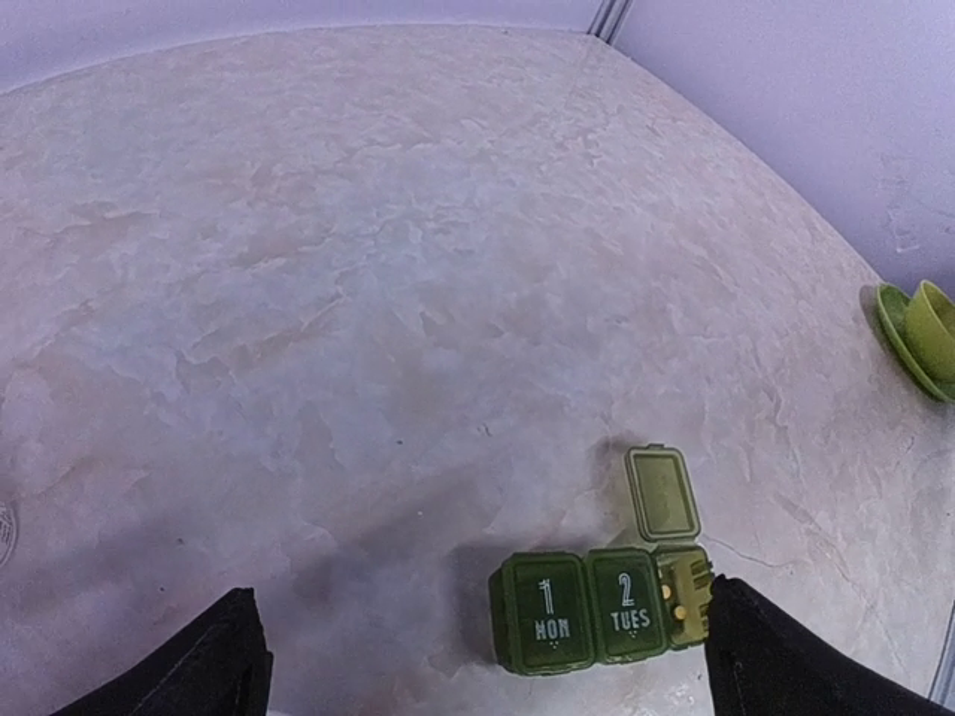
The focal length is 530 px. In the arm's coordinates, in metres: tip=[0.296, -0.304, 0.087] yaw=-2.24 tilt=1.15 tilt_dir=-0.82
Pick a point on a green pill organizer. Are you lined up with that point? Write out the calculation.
Green pill organizer: pixel (621, 604)
Where the gripper would land if lowered straight down: (413, 657)
Error right in the image ≈ 0.066 m
Error up in the image ≈ 0.015 m
Image right, in the arm's axes = (cos(yaw), sin(yaw)) = (cos(-2.24), sin(-2.24)) = (-0.620, -0.784)
Image up, in the arm's axes = (-sin(yaw), cos(yaw)) = (0.784, -0.620)
Move = error right * image right + error up * image up = 0.066 * (-0.620, -0.784) + 0.015 * (0.784, -0.620) = (-0.029, -0.061) m
Goal = tip + move = (0.296, -0.304) + (-0.029, -0.061) = (0.267, -0.365) m
Distance to move = sqrt((-0.029)^2 + (-0.061)^2) = 0.068 m
Lined up (within 0.02 m)? 0.068 >= 0.02, so no
